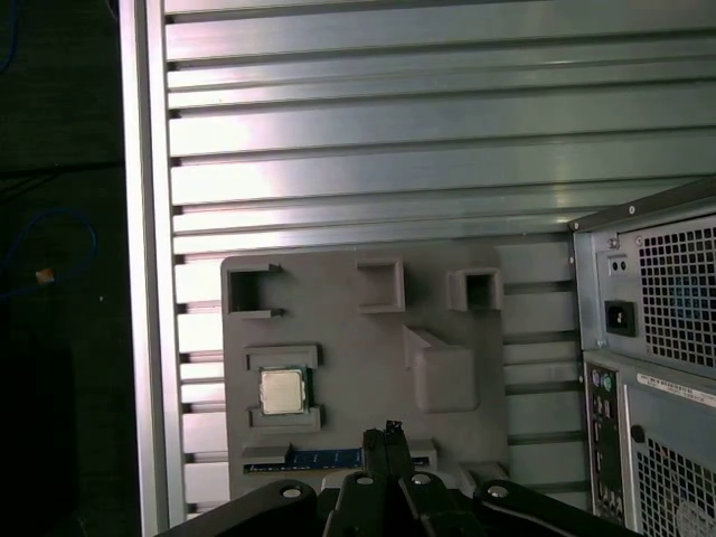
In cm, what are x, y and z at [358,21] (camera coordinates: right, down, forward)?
(0.0, -20.7, 36.1)

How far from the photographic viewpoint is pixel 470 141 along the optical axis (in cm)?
35.8

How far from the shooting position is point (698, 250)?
235mm

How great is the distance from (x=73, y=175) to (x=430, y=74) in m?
1.240

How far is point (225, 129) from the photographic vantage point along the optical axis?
361 millimetres

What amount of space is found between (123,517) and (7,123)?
3.794 ft

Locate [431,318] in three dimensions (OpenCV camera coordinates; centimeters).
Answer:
(5.7, 3.5, 34.7)

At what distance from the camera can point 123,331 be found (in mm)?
1220

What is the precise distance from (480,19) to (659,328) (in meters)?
0.272

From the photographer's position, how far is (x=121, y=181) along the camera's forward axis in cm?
123.6

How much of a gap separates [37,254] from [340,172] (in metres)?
1.245

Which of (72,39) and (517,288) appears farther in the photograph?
(72,39)

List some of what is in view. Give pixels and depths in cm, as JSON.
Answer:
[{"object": "block", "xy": [358, 348], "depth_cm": 34.7}]

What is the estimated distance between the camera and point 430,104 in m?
0.359

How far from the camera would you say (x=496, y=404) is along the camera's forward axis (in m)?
0.345

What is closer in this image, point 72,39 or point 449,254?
point 449,254

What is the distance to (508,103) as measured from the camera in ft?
1.174

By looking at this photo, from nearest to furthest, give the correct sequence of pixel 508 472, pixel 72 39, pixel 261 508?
pixel 261 508, pixel 508 472, pixel 72 39
